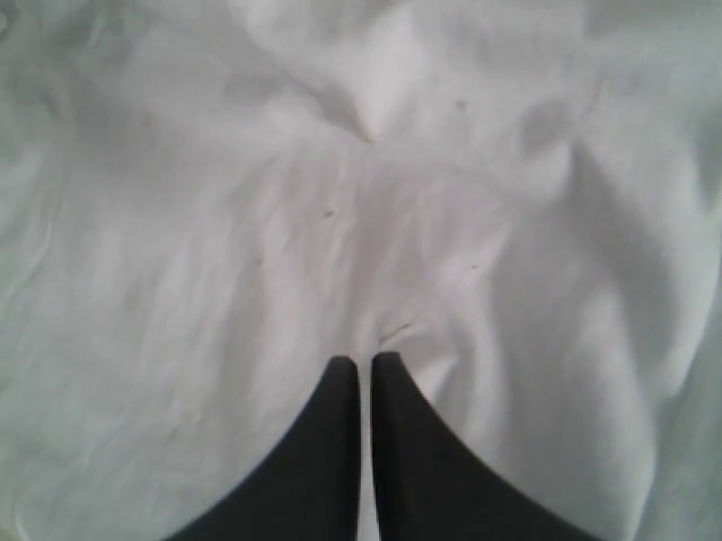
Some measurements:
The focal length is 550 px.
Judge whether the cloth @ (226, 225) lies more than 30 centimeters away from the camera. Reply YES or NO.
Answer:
NO
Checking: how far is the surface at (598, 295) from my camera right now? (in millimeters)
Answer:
161 millimeters
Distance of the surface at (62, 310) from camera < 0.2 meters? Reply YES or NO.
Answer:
NO
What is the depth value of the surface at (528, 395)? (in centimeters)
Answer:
16.1 centimeters
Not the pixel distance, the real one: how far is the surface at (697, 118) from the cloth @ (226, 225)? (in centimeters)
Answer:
16.4 centimeters
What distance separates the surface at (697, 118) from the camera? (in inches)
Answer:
6.1 inches
